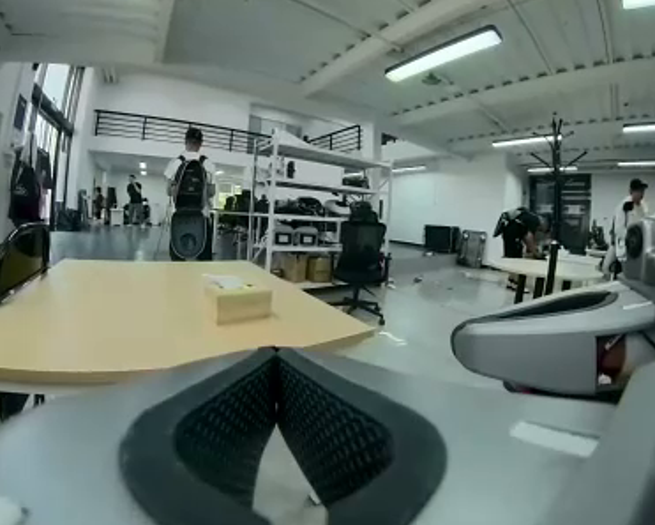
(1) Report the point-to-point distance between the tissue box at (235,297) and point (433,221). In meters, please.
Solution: 6.55
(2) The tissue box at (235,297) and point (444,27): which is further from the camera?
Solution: point (444,27)
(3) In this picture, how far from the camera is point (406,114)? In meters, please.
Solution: 4.01
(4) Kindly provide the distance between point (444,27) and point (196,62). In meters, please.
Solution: 2.60
